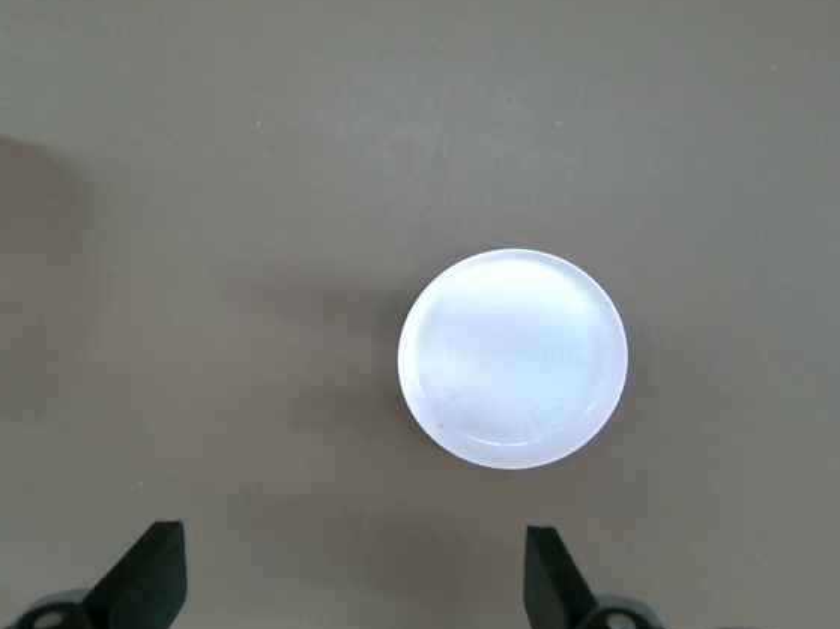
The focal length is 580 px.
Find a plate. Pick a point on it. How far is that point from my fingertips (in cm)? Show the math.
Where the fingertips would meet: pixel (360, 539), depth ≈ 16.4 cm
Plate: pixel (513, 352), depth ≈ 48.6 cm
Ahead = object depth − fingertip depth = 48.6 − 16.4 = 32.2 cm
Right of the fingertips ≈ 10.6 cm
Down from the fingertips ≈ -4.0 cm
Total distance = √(ahead² + right² + down²) = √(32.2² + 10.6² + (-4.0)²) = 34.1 cm
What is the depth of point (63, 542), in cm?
57.2
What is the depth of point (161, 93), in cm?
48.0
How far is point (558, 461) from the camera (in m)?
0.505
